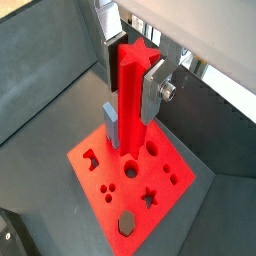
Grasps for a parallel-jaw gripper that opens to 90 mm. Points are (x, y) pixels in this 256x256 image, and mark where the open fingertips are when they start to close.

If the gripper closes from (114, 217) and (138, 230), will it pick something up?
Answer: Yes

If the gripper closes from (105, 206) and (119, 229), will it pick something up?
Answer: No

